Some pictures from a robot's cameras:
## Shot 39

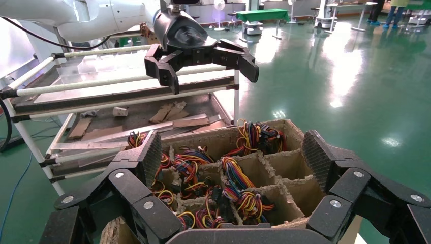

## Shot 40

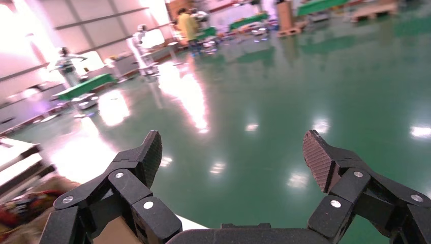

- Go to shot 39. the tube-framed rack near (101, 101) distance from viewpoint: 1.07m
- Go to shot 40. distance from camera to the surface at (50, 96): 6.24m
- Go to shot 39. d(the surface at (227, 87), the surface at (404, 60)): 4.61m
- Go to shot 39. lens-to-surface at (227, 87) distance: 1.20m
